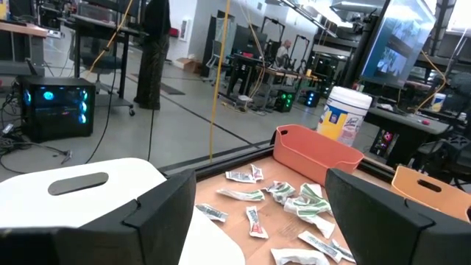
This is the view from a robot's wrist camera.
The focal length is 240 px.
forward reach from fingertips to the small white packet at (306,236) - 0.181 m
required lateral move for the small white packet at (306,236) - Right
wrist image vertical delta from the tool axis to the small white packet at (306,236) - Down 0.204 m
